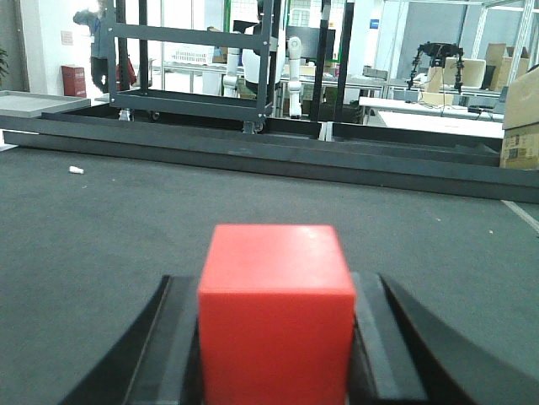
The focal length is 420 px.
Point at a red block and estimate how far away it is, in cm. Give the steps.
Pixel: (278, 291)
Edge pixels: (200, 314), (353, 314)
Apparent span = 353 - 200 = 153 px
True span ≈ 3.4 cm
Distance = focal length * true span / apparent span = 420 * 3.4 / 153 = 9.3 cm
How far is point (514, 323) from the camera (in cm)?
52.6
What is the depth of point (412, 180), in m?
0.975
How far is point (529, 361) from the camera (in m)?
0.460
